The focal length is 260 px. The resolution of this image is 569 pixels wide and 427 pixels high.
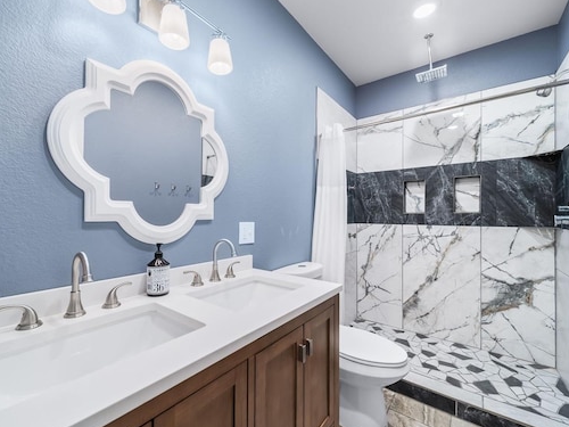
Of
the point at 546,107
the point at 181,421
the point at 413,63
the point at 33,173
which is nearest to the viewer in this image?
the point at 181,421

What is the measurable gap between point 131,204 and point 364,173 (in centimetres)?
245

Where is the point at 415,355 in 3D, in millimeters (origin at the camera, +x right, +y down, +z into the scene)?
(1046, 1139, 2237)

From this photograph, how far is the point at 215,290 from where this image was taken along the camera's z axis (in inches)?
47.3

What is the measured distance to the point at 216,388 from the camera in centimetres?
66

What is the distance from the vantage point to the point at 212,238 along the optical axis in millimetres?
1352

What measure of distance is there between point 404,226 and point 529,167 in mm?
1039

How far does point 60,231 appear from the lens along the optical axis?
844 mm

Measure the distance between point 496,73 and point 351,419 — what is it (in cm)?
292

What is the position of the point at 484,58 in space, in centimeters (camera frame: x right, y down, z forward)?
(176, -139, 239)

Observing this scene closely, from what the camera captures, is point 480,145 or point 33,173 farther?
point 480,145

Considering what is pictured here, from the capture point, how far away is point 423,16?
1.99 m

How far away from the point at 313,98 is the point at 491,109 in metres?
1.53

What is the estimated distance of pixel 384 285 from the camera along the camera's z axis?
281 cm

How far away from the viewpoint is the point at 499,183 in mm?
2316

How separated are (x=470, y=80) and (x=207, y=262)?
2.78 meters

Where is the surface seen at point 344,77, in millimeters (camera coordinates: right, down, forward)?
(622, -1451, 2779)

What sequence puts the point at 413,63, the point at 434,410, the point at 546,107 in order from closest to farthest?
1. the point at 434,410
2. the point at 546,107
3. the point at 413,63

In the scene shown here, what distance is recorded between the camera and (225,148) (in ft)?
4.63

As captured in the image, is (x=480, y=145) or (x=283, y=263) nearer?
(x=283, y=263)

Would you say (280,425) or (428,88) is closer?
(280,425)

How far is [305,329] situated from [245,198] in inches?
31.9

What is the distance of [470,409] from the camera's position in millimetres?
1679
